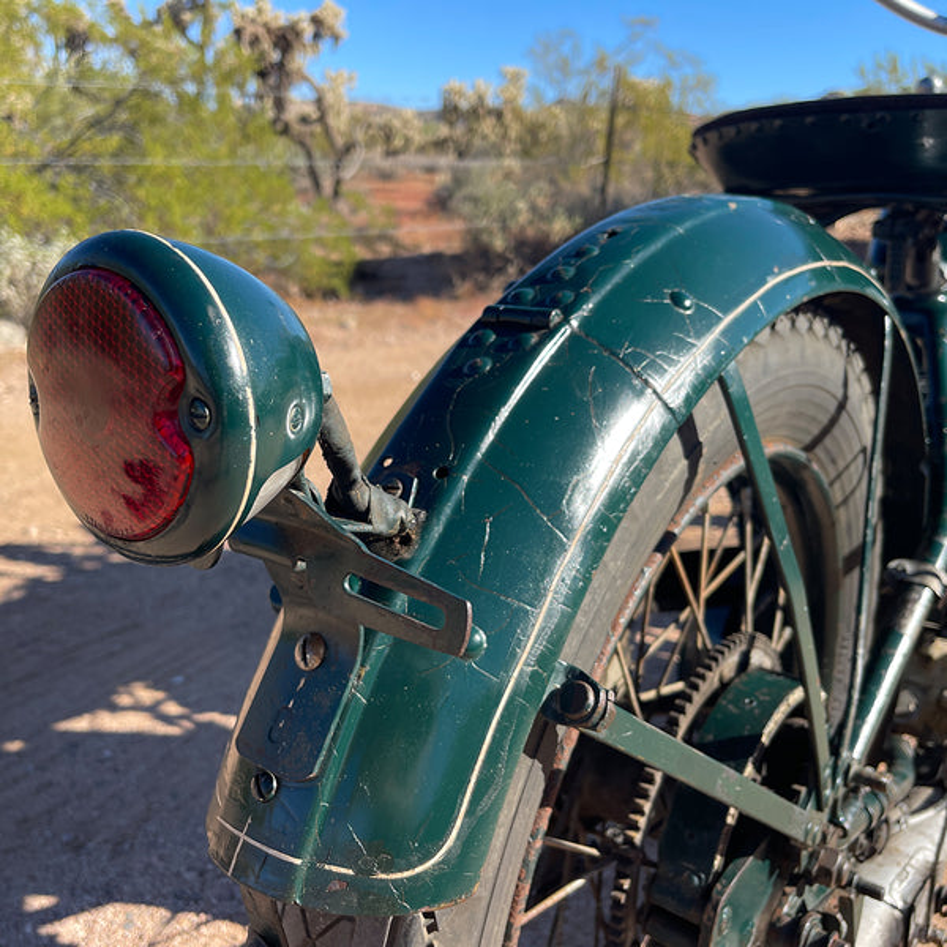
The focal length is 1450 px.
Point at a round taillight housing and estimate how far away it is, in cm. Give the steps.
Location: (169, 392)
Edge pixels: (112, 234), (220, 543)
Size in pixels = √((220 − 112)² + (543 − 234)²) = 327 px
Actual size ≈ 12.1 cm
Distance from the camera = focal length × actual size ÷ size in pixels = 1450 × 12.1 ÷ 327 = 53.7 cm
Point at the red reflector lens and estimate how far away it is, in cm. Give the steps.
Location: (111, 404)
Edge pixels: (82, 272), (139, 537)
Size in pixels = √((139 − 82)² + (537 − 272)²) = 271 px
Actual size ≈ 10.0 cm
Distance from the camera = focal length × actual size ÷ size in pixels = 1450 × 10.0 ÷ 271 = 53.5 cm
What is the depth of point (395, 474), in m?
0.669
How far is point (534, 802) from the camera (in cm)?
66.4
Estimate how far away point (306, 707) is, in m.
0.621
